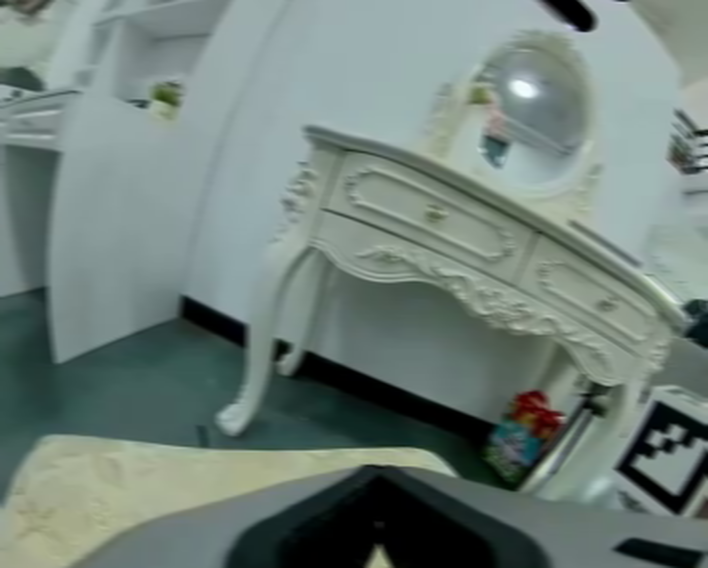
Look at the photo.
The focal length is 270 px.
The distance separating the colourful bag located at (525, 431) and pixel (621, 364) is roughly 0.44 m.
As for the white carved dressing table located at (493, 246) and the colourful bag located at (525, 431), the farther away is the colourful bag.
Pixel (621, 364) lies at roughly 0.42 m from the camera.
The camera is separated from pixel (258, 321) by 0.57 m.
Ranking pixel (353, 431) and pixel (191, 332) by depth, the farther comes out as pixel (191, 332).
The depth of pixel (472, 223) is 0.47 m.
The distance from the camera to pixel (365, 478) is 0.08 m.
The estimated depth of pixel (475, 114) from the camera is 0.72 m.
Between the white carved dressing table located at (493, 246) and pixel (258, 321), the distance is 0.50 m.
